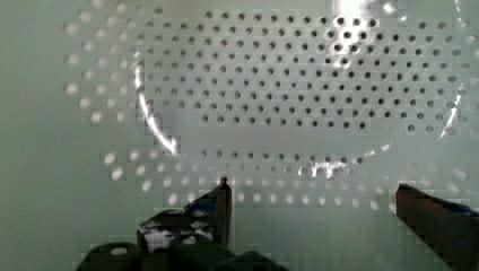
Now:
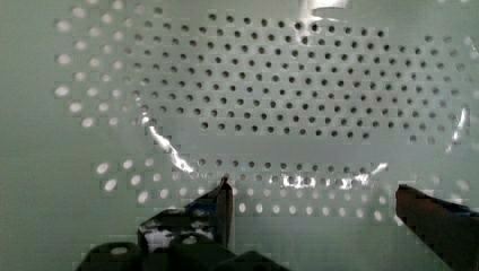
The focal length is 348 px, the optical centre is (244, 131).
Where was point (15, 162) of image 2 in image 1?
out of view
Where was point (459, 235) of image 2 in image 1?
on the gripper
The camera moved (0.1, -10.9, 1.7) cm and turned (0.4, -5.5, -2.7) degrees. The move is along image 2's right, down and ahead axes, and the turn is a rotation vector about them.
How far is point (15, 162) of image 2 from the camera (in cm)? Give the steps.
Same point in image 1: out of view, so can't triangulate
Depth ≈ 18.0 cm
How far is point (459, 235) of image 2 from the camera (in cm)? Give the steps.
Same point in image 1: it moves with the camera, so can't triangulate
Depth ≈ 12.4 cm
